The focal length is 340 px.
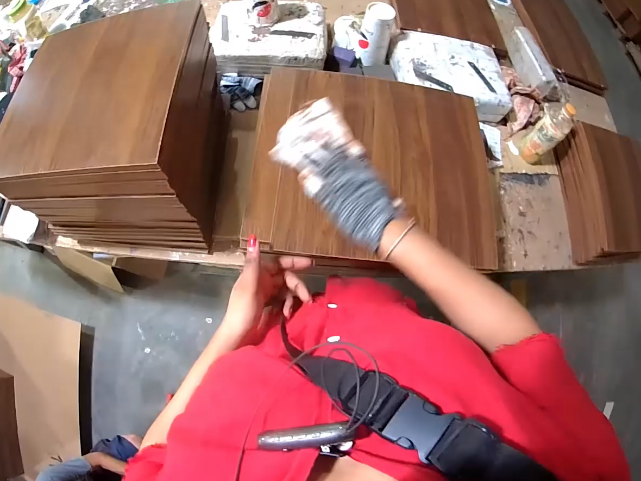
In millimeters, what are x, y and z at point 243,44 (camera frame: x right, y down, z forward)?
(-163, -436, 637)

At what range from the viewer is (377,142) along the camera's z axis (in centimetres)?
48.8

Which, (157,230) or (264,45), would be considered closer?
(157,230)

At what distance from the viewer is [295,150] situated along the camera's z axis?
0.445 m

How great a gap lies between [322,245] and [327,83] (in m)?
0.278

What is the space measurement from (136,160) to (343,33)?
662 millimetres

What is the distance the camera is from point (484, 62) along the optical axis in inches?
26.99

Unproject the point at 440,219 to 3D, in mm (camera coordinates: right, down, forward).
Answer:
(174, -27, 461)

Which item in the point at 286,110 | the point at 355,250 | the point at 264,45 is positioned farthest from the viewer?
the point at 264,45

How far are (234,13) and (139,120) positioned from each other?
0.518 metres

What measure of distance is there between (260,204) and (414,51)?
53.9cm

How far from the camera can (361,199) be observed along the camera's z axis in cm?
40.3

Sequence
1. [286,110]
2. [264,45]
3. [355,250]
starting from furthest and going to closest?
[264,45] > [286,110] > [355,250]

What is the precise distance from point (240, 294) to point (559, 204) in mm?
831

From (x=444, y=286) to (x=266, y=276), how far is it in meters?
0.222

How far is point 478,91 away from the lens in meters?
0.659

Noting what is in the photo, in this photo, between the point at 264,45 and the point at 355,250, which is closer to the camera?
the point at 355,250

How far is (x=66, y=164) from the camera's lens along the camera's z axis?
30.8 centimetres

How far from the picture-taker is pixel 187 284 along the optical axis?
4.625ft

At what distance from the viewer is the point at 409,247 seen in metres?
0.382

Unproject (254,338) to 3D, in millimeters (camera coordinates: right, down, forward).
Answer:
(-76, 119, 382)

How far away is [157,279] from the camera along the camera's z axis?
137.7 cm

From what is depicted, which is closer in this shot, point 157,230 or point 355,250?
point 355,250
